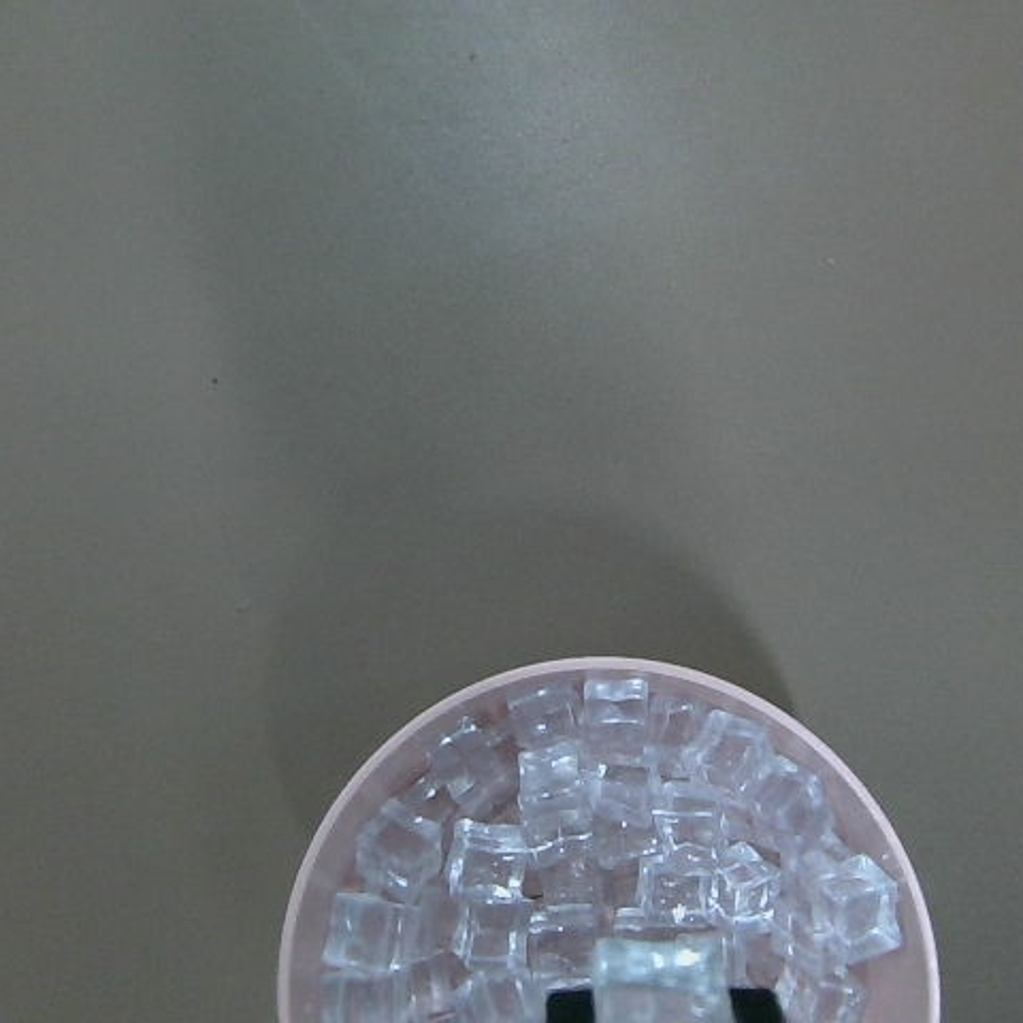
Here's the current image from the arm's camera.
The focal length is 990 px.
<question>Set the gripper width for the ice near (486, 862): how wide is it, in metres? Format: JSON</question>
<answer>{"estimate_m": 0.027}</answer>
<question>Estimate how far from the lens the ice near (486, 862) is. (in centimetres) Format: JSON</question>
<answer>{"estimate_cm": 34.3}</answer>
